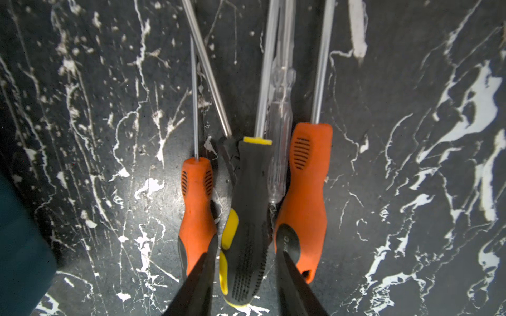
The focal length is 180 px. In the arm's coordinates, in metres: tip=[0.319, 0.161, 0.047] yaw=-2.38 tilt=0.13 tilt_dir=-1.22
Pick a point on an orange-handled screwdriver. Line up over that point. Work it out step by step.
Orange-handled screwdriver: at (301, 222)
Where the gripper would land: (247, 261)
Error right in the image ≈ 0.030 m
Error up in the image ≈ 0.016 m
Image right, in the arm's axes = (cos(yaw), sin(yaw)) = (cos(-2.38), sin(-2.38)) = (-0.724, -0.690)
Image up, in the arm's axes = (-sin(yaw), cos(yaw)) = (0.690, -0.724)
Move = error right × image right + error up × image up = 0.030 × (-0.724, -0.690) + 0.016 × (0.690, -0.724) = (-0.011, -0.032) m
New position = tip + move = (0.319, 0.161) + (-0.011, -0.032) = (0.308, 0.129) m
Length of the move = √((-0.011)² + (-0.032)²) = 0.034 m
Lined up before moving (within 0.02 m)? 0.034 ≥ 0.02, so no
